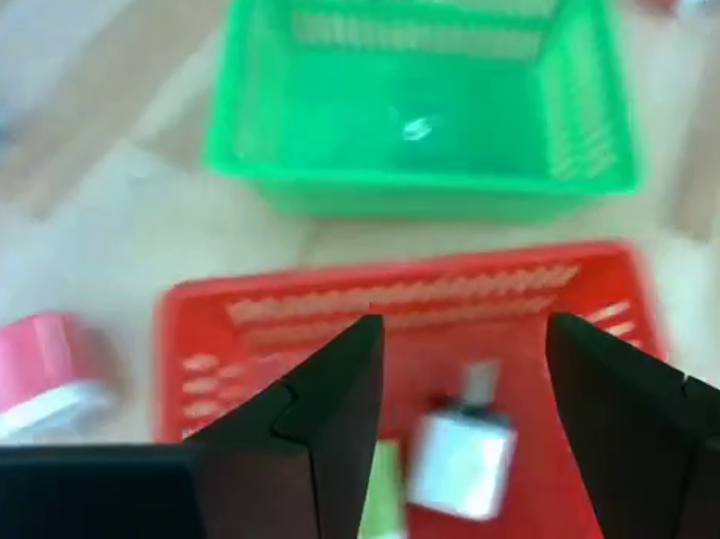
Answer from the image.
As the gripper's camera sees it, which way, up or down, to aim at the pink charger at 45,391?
down
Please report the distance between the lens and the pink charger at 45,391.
15.9cm
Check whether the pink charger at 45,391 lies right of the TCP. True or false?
false
